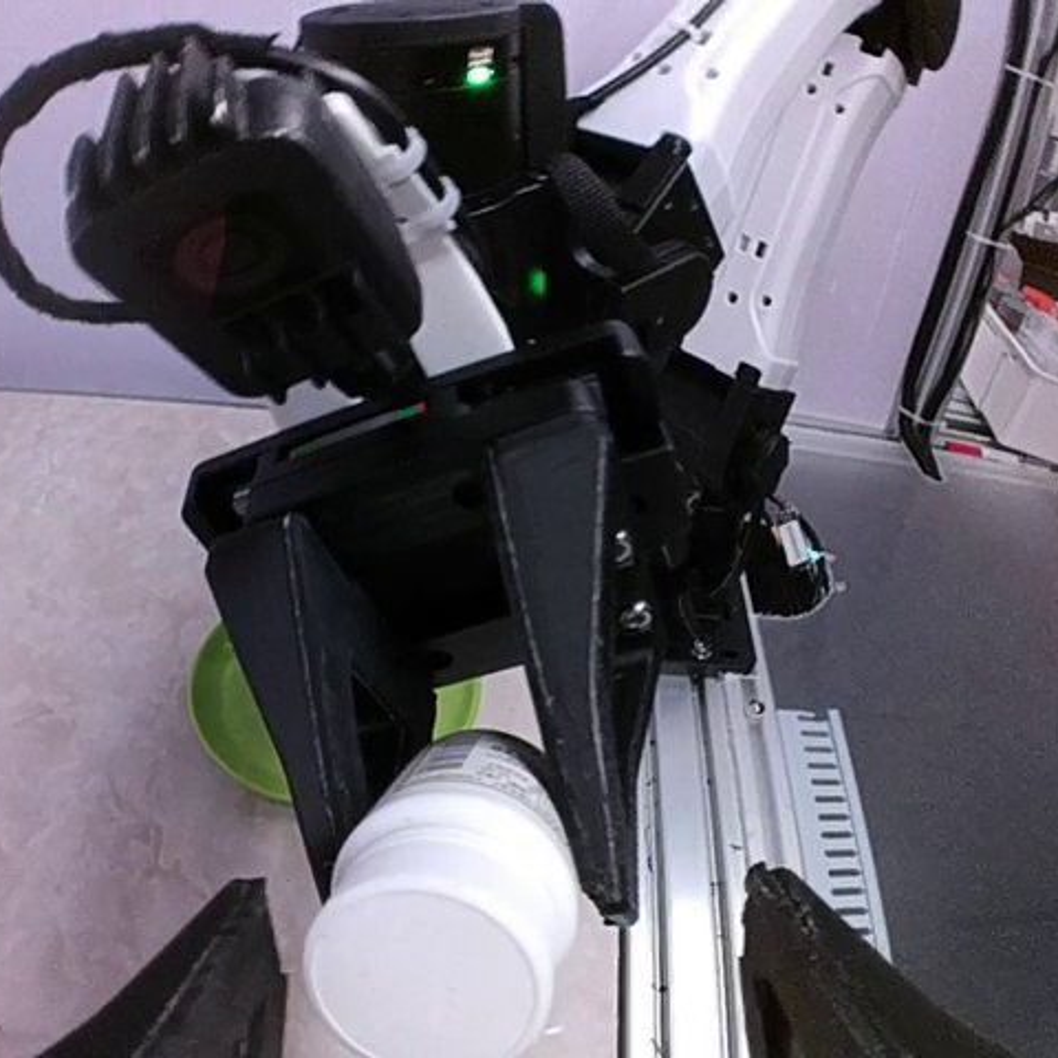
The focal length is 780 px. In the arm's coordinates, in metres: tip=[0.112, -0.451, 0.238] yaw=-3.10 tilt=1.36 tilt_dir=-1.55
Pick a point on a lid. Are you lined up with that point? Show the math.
Lid: at (417, 975)
Spot straight below the gripper: (510, 915)
Error right in the picture ~ -0.011 m
Error up in the picture ~ -0.015 m
Picture right, in the arm's axes = (cos(yaw), sin(yaw)) = (cos(-3.10), sin(-3.10)) = (-0.999, -0.042)
Picture up, in the arm's axes = (-sin(yaw), cos(yaw)) = (0.042, -0.999)
Move = error right * picture right + error up * picture up = -0.011 * (-0.999, -0.042) + (-0.015) * (0.042, -0.999) = (0.010, 0.015) m
Target = tip + move = (0.112, -0.451) + (0.010, 0.015) = (0.122, -0.436) m
Distance to move = sqrt(0.010**2 + 0.015**2) = 0.018 m
Lined up (within 0.02 m)? 0.018 < 0.02, so yes
